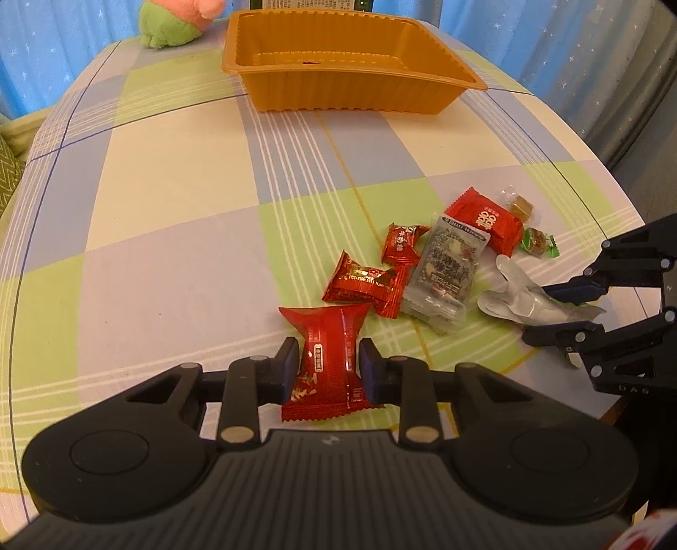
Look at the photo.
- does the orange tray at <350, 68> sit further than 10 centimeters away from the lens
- yes
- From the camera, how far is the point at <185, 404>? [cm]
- 7.1 centimeters
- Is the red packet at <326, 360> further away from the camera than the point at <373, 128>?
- no
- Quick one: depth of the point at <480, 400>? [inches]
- 2.8 inches
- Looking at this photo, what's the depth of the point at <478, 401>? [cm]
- 7.0 centimeters
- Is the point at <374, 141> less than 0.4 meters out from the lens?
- yes
